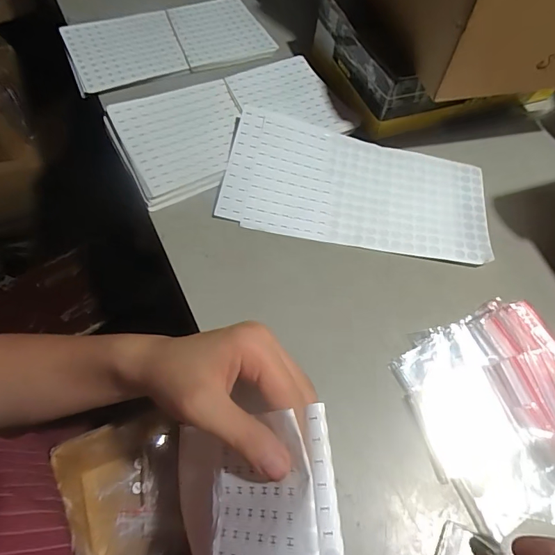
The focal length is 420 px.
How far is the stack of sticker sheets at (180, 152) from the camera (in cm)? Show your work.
Edges: (123, 159), (238, 111)
Real size: about 12.7 cm
Size in pixels = sqrt((238 - 123)^2 + (159 - 111)^2) = 125 px
Depth = focal length * real size / size in pixels = 420 * 12.7 / 125 = 42.7 cm
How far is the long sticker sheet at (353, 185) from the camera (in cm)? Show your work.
Edges: (227, 162), (489, 232)
Real size: about 26.2 cm
Size in pixels = sqrt((489 - 227)^2 + (232 - 162)^2) = 271 px
Depth = focal length * real size / size in pixels = 420 * 26.2 / 271 = 40.6 cm
